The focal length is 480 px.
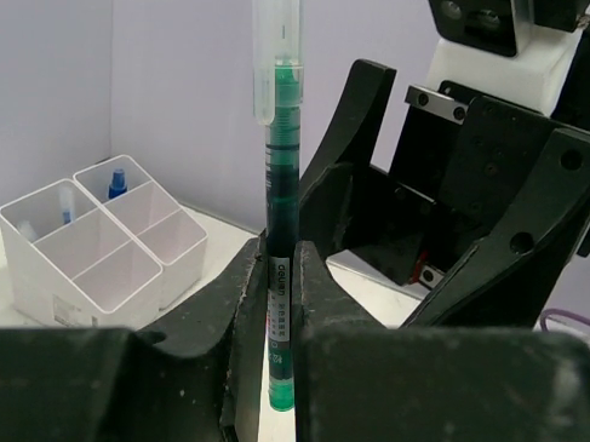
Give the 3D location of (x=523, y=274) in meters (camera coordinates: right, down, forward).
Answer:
(0.083, 0.019, 0.171)

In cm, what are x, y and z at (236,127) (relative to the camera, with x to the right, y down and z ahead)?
(-9.5, -15.3, 77.5)

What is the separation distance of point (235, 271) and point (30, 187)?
2.508 ft

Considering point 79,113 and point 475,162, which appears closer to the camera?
point 475,162

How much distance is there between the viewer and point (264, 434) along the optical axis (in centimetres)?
48.7

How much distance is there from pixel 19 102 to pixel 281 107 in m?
0.692

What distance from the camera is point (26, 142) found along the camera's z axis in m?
0.716

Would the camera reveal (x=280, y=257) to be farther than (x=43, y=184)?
No

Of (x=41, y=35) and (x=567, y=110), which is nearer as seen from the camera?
(x=567, y=110)

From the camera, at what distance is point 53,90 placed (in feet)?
2.371

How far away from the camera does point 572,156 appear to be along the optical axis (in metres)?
0.162

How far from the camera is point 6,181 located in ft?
2.331

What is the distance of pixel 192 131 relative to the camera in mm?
812

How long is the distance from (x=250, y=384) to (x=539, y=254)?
0.405 ft

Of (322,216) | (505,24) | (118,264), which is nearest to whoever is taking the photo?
(505,24)

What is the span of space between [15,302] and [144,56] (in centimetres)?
44.2

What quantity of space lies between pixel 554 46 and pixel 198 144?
692 millimetres

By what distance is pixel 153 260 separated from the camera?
556 mm

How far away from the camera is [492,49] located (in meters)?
0.196

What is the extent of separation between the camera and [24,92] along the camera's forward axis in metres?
0.679

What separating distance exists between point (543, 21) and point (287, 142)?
0.124 metres

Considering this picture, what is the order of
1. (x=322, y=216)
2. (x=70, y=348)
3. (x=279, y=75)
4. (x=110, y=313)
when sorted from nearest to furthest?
(x=70, y=348), (x=279, y=75), (x=322, y=216), (x=110, y=313)

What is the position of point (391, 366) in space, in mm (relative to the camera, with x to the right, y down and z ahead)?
(7, 10, 33)
